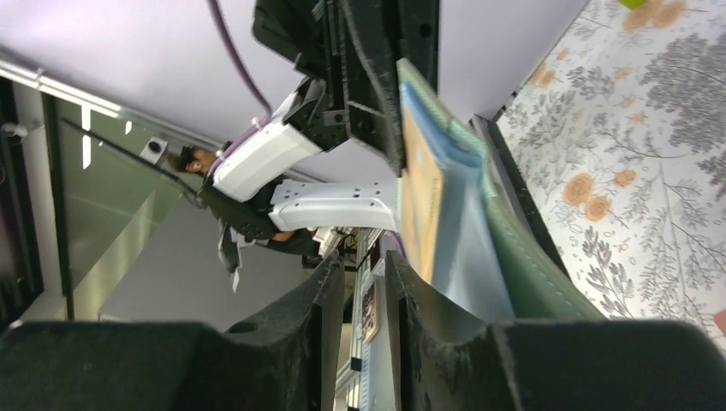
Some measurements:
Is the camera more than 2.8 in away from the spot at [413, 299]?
yes
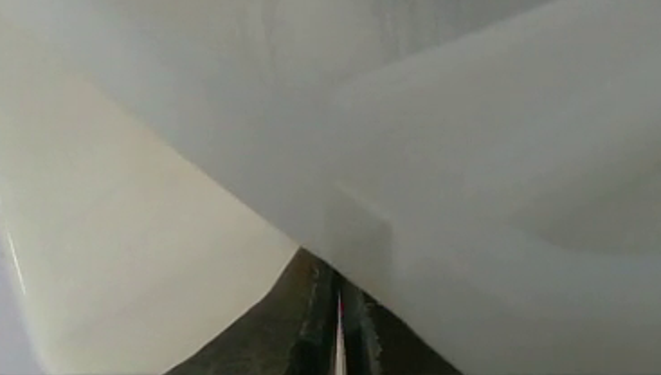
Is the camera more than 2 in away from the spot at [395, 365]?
yes
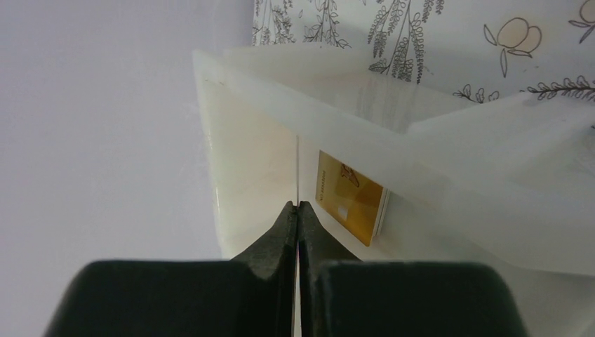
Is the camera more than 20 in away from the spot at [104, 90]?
no
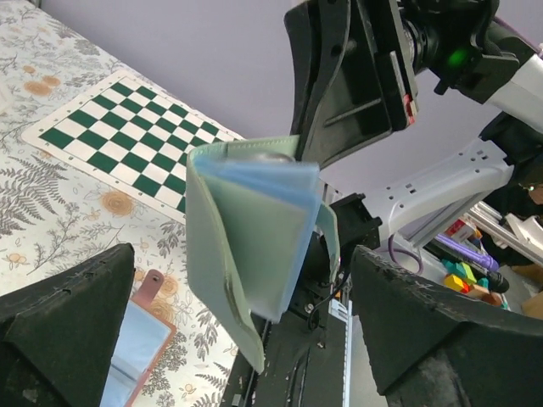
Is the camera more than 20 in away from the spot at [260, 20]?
yes
